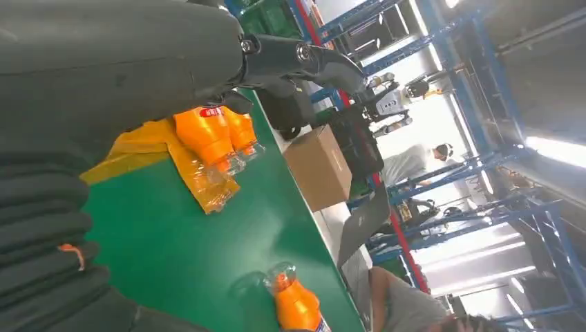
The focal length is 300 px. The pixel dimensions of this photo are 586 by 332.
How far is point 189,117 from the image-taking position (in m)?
0.437

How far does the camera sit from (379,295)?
47.42 inches

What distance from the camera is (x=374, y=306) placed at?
1.166m

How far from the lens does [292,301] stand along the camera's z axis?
526 mm

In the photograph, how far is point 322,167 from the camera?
3.024 feet

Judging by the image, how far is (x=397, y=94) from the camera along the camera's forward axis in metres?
3.605
